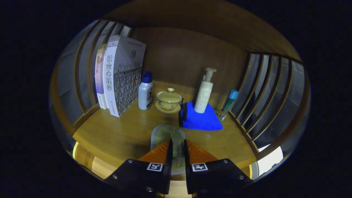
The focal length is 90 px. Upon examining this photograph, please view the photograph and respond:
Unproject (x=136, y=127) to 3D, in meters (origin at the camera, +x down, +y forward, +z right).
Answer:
(0.076, 0.210, -0.111)

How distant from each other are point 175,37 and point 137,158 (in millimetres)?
430

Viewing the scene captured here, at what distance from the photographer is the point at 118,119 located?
0.21 meters

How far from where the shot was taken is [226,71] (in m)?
0.32

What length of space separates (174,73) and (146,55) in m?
0.14

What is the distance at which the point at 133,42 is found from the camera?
0.548ft

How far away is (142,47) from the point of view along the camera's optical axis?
8.98 inches

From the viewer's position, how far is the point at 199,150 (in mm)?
104

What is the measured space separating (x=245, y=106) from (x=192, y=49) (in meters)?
0.32

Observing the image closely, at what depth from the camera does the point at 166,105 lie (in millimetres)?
270

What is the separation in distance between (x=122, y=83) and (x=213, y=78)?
330 millimetres

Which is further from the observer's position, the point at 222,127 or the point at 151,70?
the point at 151,70

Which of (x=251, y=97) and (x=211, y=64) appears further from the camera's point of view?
(x=211, y=64)

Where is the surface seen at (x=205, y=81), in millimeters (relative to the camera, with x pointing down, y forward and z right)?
(-82, 281, 89)

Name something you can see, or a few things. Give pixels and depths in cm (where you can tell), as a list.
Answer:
- blue cloth (200, 119): 26.7 cm
- slim teal bottle (228, 104): 29.9 cm
- blue cap (147, 77): 23.4 cm
- clear plastic pouch (168, 134)
- white pump bottle (204, 92): 28.3 cm
- saucer (170, 112): 28.9 cm

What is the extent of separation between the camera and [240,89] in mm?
333

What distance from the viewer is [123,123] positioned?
0.21m

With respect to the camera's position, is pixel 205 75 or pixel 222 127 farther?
pixel 205 75
